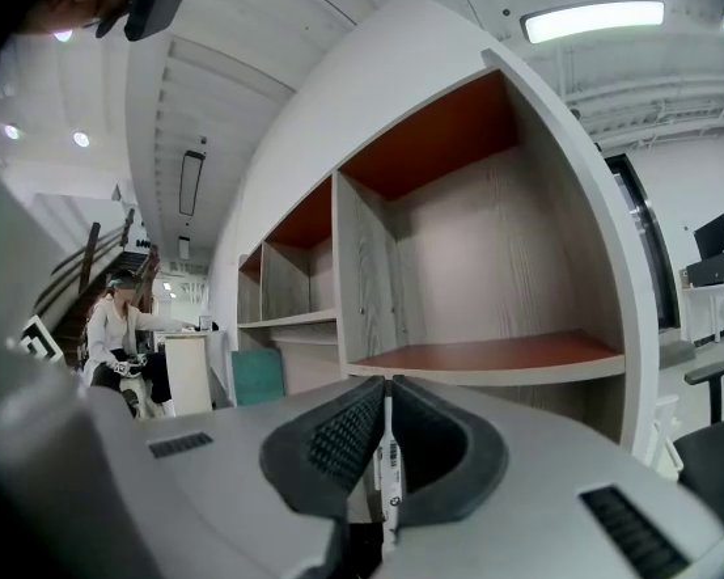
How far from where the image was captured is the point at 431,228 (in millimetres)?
289

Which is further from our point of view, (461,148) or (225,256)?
(225,256)

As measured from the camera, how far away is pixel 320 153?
0.594m

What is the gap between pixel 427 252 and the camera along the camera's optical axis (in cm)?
29.2

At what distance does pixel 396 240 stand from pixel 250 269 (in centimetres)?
59.4

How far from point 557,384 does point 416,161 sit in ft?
1.142

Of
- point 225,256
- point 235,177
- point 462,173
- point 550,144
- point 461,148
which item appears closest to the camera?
point 550,144

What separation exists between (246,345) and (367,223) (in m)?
0.640

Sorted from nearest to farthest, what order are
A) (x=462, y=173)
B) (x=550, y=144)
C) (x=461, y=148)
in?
(x=550, y=144) < (x=461, y=148) < (x=462, y=173)

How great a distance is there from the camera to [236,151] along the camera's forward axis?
5.752 feet

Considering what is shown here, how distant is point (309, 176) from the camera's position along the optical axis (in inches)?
24.62

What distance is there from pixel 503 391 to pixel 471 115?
0.345m

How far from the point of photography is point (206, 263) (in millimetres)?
3915

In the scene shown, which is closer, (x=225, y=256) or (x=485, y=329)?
(x=485, y=329)

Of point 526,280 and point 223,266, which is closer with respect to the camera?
point 526,280

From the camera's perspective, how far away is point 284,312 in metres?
0.487

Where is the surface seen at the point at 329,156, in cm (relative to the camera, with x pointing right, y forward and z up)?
(-11.2, 54.7, 41.2)

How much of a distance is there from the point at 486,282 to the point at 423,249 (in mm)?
111

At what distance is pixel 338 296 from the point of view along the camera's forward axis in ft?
0.771

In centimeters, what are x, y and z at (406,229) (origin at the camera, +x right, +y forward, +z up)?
(7.5, 32.3, 10.2)

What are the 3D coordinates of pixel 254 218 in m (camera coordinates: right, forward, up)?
(-0.668, 1.122, 0.428)

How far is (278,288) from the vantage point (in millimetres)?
485

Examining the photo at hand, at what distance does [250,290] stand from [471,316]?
735mm
